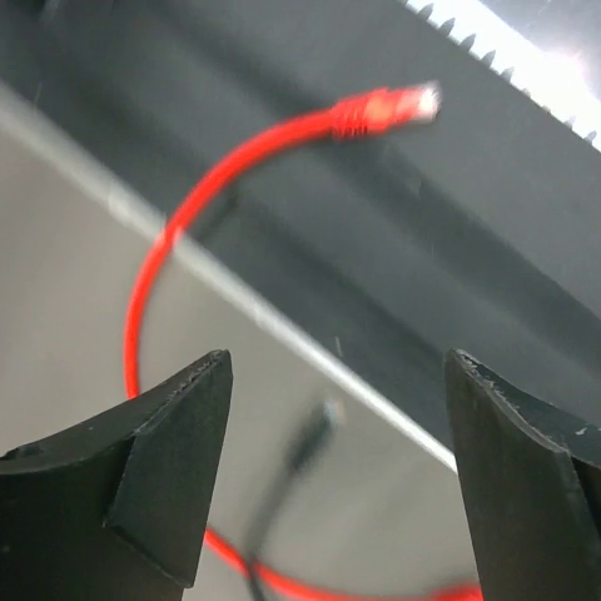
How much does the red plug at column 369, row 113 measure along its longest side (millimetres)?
Approximately 47 mm

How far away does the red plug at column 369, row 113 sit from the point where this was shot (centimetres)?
Approximately 21 cm

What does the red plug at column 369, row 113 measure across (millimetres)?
Approximately 17 mm

